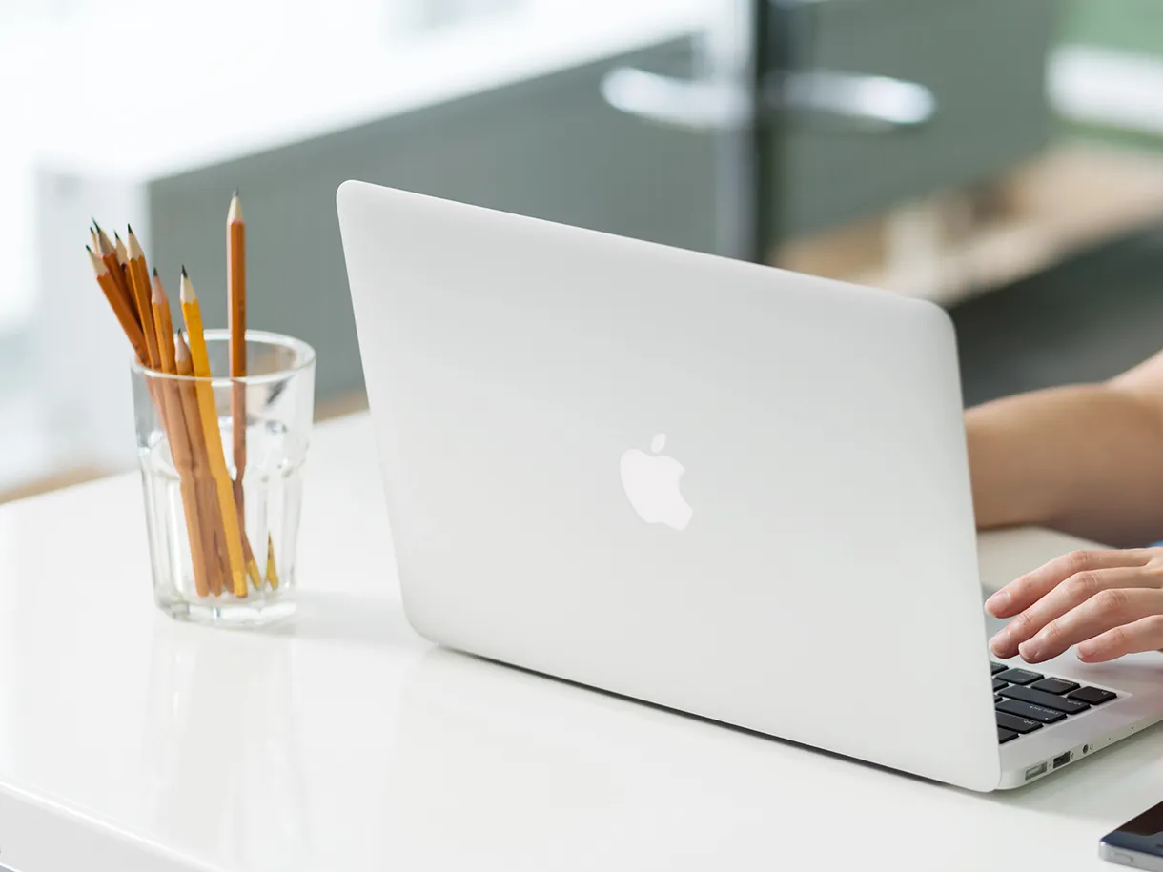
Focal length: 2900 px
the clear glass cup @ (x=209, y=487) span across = 0.07 meters
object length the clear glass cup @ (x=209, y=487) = 0.13 meters
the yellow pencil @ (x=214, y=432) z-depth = 1.26 meters
